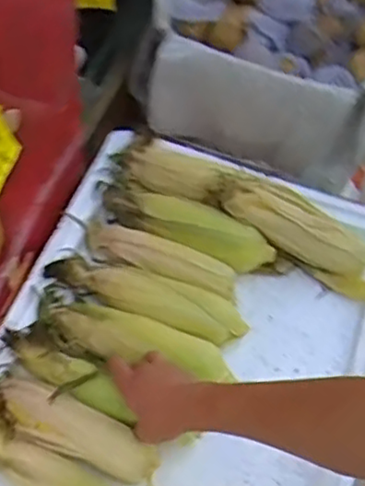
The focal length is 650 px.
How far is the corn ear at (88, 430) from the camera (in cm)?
71.7
